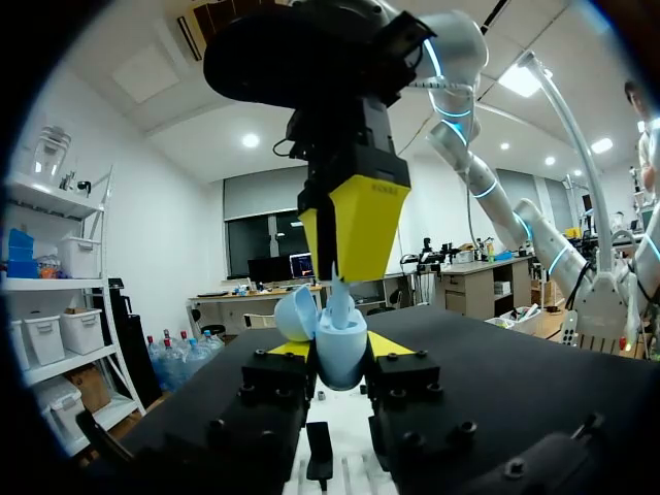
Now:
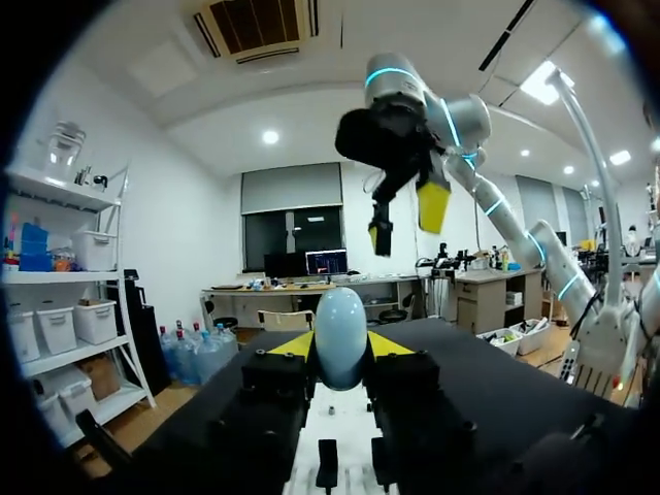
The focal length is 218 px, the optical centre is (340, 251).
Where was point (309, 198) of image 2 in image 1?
[291, 201]
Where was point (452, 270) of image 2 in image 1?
[437, 264]
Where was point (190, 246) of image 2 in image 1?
[174, 254]
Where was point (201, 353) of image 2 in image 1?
[190, 361]
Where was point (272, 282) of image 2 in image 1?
[258, 286]
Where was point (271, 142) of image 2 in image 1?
[251, 146]
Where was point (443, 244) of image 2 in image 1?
[427, 239]
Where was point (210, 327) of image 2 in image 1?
[198, 335]
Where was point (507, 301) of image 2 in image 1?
[496, 291]
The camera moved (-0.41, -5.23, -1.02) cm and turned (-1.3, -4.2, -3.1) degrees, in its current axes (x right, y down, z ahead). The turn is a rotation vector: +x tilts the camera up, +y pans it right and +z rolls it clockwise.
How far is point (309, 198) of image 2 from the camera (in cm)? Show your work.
In image 1: (291, 201)
Lens distortion: small
Without the rotation = (291, 201) rotated by (1.3, 4.2, 3.1) degrees = (310, 194)
Disparity in y = 194 - 198 = -4 px, too small to triangulate
Depth ≈ 317.1 cm
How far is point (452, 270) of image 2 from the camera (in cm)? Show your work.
In image 1: (437, 264)
Lens distortion: too large to triangulate
Depth ≈ 201.9 cm
